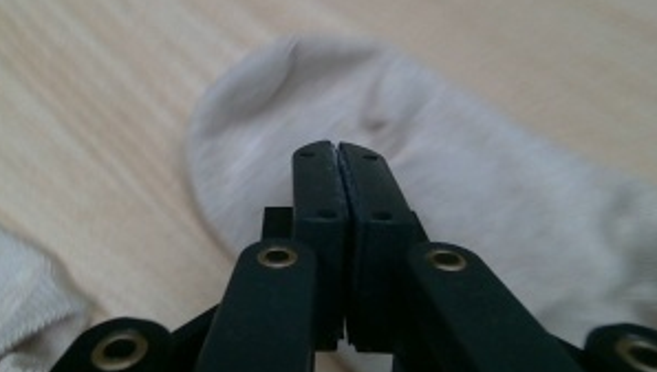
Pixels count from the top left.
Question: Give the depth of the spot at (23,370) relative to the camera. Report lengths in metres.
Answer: 0.087 m

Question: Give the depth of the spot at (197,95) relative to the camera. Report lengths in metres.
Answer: 0.133 m

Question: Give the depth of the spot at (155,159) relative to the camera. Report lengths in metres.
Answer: 0.123 m

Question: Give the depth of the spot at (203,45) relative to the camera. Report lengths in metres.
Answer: 0.141 m

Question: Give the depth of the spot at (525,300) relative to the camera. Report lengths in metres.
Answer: 0.115 m

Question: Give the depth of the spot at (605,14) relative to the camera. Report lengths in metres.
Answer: 0.160 m

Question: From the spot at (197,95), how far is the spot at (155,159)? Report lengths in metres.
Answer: 0.023 m

